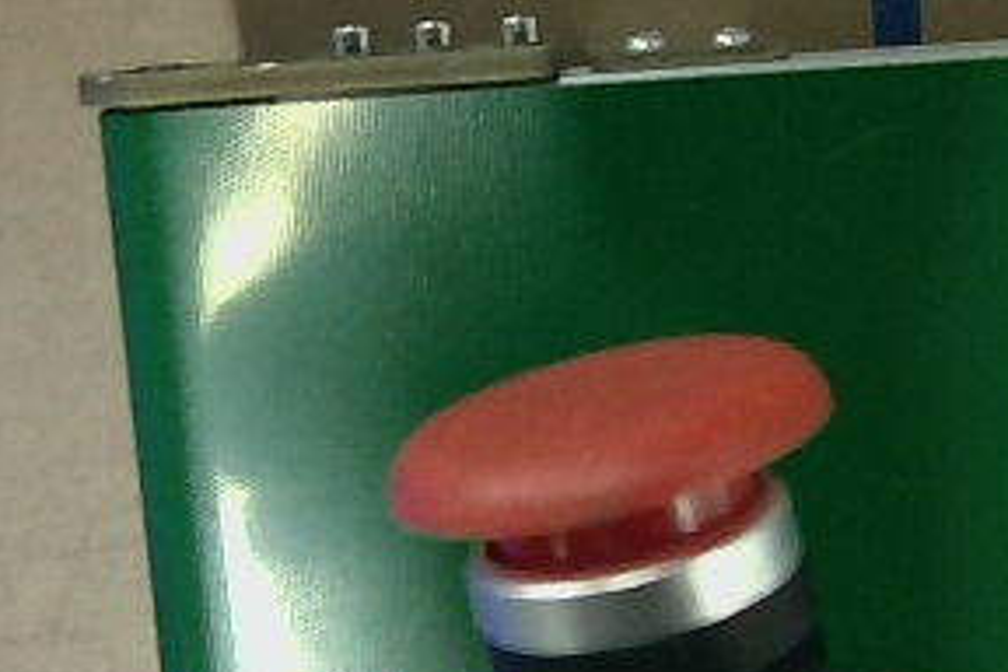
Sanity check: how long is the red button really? 1.6 inches
